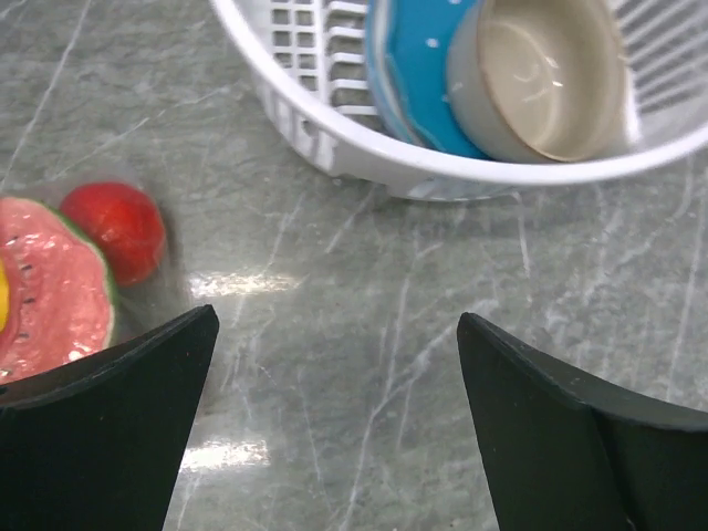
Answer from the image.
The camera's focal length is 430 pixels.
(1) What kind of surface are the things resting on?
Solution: A shiny grey marble-look surface
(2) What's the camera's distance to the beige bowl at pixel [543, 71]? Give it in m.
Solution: Approximately 0.364 metres
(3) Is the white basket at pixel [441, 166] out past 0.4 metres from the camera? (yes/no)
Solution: No
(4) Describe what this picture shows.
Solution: Two dark gripper jaws are open above a surface with a white plastic basket holding a beige bowl and a blue item, and a red round object and a pink slice with a green rim lie at the left.
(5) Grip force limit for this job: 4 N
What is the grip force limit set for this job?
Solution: 4 N
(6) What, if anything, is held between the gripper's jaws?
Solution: The gripper isn't holding anything.
